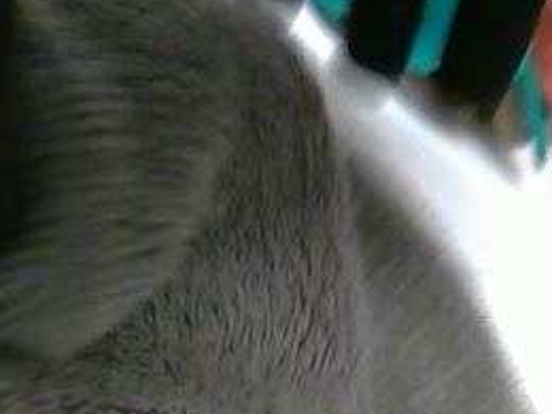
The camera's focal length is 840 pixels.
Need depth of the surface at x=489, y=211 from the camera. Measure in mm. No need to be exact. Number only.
518
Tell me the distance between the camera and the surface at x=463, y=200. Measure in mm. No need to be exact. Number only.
487
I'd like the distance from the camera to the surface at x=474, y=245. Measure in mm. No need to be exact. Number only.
458
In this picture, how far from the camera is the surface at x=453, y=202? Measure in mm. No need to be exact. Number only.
470
